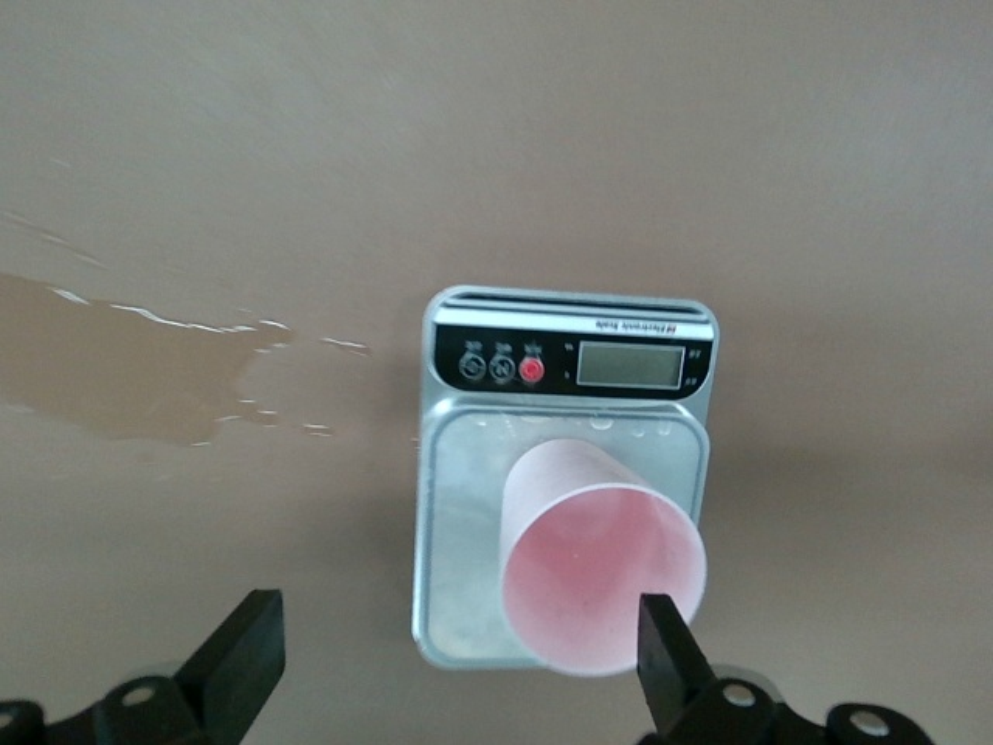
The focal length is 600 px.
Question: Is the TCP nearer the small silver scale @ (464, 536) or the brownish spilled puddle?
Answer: small silver scale

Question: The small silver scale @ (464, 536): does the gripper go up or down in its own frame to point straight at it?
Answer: down

